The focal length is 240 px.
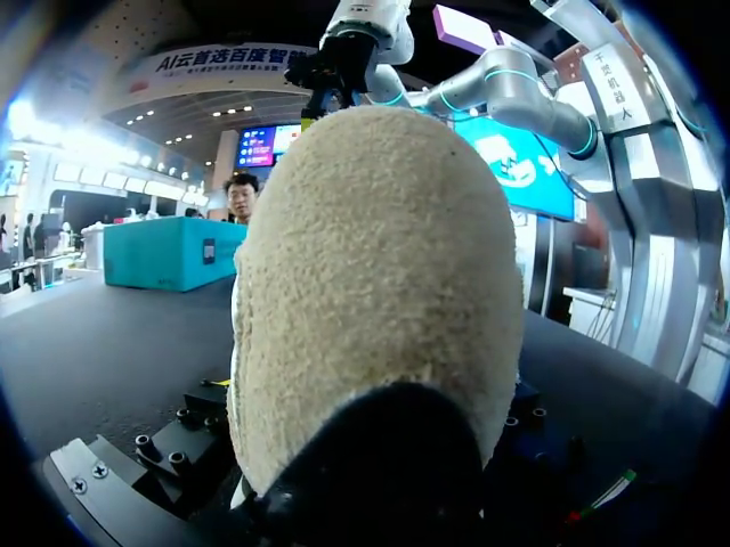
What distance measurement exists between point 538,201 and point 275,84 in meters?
4.751

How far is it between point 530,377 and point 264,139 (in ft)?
18.182

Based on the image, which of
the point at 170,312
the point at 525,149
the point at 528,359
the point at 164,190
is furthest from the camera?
the point at 164,190

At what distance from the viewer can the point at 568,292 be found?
0.831 meters

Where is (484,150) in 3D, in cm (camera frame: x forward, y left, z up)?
(132.4, -82.3, 87.1)

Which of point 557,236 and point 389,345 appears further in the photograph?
point 557,236

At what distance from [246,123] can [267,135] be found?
0.585 meters

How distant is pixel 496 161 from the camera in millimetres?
1320

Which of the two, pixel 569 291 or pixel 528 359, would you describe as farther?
pixel 569 291

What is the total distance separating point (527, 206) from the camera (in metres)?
1.332

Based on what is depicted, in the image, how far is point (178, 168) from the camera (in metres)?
4.155

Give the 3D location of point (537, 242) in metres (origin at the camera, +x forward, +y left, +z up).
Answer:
(1.621, -1.463, 0.310)

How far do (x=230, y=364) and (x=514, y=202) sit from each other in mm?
1732

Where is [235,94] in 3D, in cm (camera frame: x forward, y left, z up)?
(352.3, 276.5, 402.1)

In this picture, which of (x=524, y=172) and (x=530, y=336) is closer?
(x=530, y=336)

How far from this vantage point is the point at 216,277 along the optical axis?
0.484m

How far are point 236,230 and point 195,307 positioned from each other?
1.189 feet

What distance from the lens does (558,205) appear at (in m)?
1.299

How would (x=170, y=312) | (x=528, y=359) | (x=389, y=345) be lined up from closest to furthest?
(x=389, y=345), (x=528, y=359), (x=170, y=312)

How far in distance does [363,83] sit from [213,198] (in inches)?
214.15

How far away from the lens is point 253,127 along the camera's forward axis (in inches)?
160.81

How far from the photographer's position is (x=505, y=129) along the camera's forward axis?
1.264 metres

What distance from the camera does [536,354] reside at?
0.649 feet
